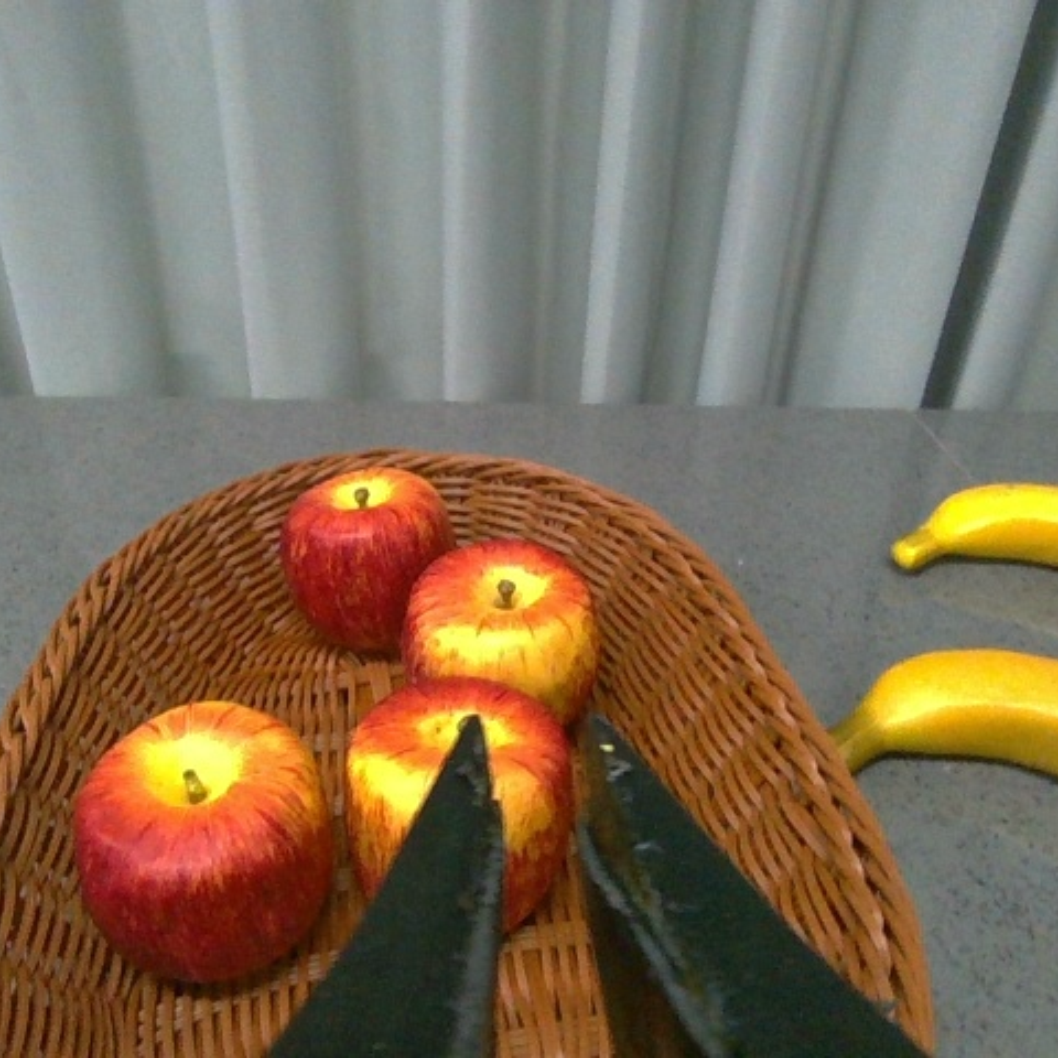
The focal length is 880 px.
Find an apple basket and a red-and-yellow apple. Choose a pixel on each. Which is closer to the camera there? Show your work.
Apple basket: pixel (1, 970), depth: about 21.0 cm
Red-and-yellow apple: pixel (499, 611), depth: about 29.6 cm
Compare the depths: 21.0 < 29.6
Closer: apple basket
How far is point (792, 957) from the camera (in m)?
0.062
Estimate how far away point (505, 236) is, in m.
0.589
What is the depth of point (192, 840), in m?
0.213
